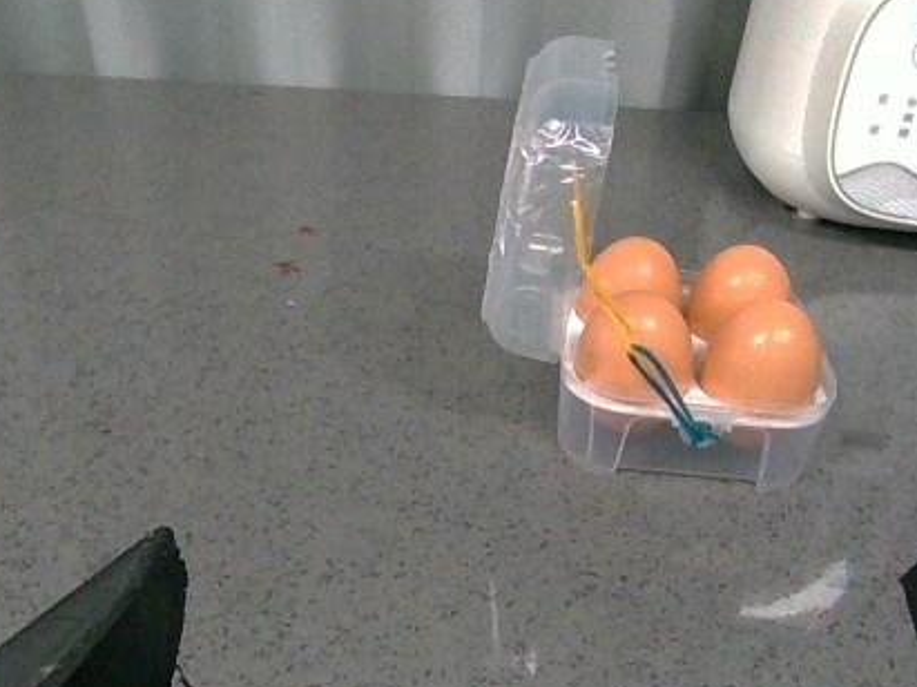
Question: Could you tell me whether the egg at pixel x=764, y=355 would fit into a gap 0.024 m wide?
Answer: Nope.

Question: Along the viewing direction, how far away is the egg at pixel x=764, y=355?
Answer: 0.308 m.

